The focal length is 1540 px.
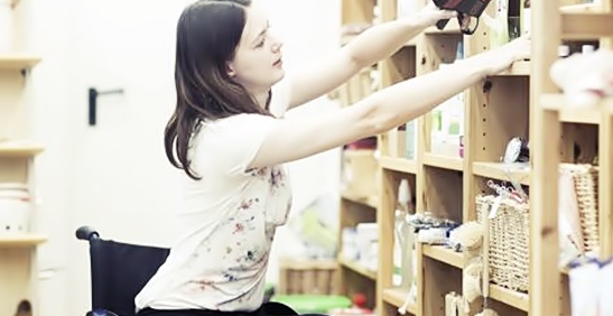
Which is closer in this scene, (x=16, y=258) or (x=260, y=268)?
(x=260, y=268)

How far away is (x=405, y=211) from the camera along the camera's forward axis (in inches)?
178

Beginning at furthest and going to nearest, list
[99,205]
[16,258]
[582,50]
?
[99,205] → [16,258] → [582,50]

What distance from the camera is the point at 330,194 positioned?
6166 millimetres

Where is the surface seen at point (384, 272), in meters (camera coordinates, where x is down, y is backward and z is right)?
(0.35, -4.62, 0.24)

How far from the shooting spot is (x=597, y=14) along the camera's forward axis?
255 cm

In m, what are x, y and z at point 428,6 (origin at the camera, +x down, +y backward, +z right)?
(-0.35, -3.52, 0.28)

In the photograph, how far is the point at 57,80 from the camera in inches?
235

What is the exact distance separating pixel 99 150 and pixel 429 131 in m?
2.39

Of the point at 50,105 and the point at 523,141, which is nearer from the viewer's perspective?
the point at 523,141

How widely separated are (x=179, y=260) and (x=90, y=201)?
286 centimetres

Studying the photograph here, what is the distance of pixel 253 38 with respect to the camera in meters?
3.43

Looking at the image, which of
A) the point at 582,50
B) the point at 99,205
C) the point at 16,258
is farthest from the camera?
the point at 99,205

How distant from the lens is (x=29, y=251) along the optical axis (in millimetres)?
5068

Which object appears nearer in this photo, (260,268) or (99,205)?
(260,268)

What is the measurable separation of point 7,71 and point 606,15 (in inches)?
115

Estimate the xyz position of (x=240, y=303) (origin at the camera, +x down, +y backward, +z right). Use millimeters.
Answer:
(322, -3409, -147)

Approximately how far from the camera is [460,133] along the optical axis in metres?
3.90

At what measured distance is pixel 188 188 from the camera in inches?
135

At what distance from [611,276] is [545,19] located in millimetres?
446

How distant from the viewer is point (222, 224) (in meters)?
3.39

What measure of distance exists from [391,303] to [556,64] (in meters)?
2.19

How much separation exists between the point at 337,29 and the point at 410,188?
72.3 inches
